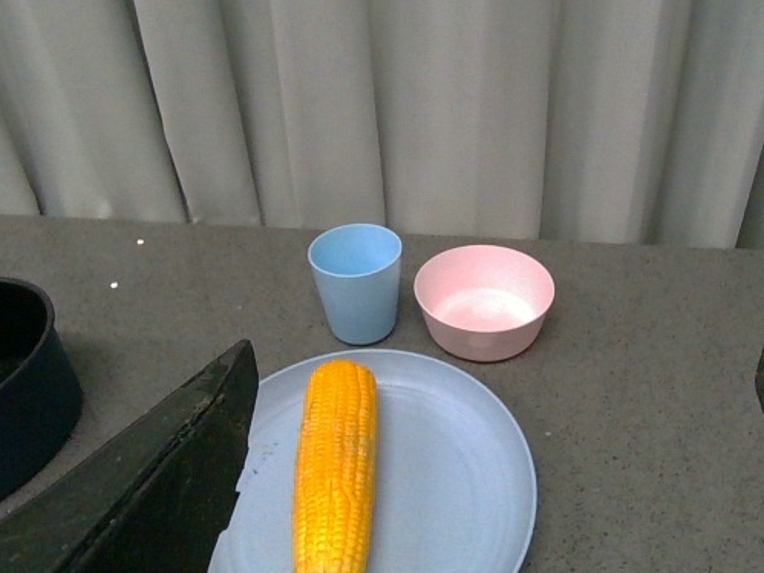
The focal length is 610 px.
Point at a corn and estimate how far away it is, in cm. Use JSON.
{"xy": [339, 464], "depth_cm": 36.5}
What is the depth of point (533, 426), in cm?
45.0
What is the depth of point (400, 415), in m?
0.449
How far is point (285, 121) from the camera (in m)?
0.612
